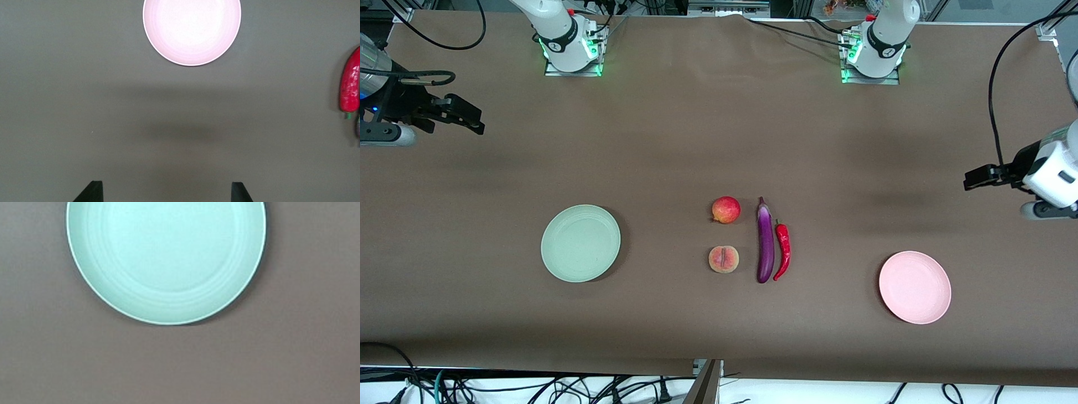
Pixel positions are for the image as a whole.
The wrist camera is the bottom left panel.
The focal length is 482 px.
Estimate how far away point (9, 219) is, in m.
0.569
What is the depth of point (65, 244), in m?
0.574
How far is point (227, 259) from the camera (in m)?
0.567
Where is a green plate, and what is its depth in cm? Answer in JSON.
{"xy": [166, 221], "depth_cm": 56.1}
